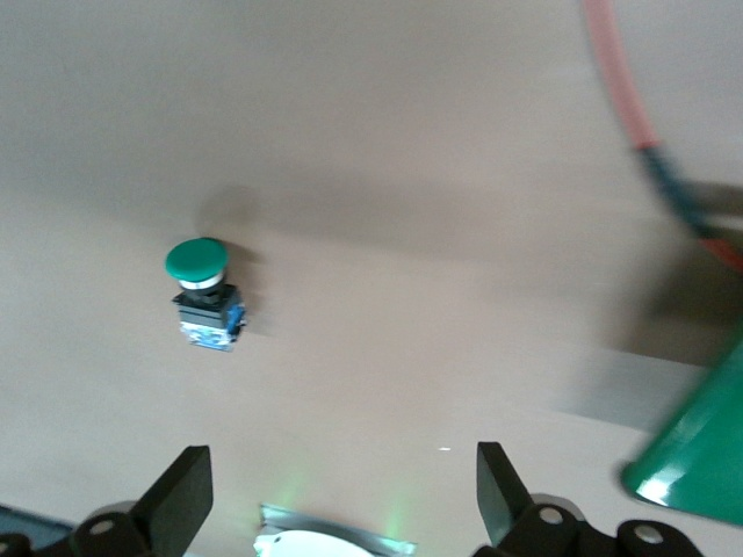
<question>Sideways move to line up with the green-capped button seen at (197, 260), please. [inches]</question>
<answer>left by 4.0</answer>
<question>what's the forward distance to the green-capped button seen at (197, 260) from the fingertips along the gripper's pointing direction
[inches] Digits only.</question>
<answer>5.0</answer>
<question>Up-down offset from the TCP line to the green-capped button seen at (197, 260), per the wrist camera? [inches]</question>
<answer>up by 2.6</answer>
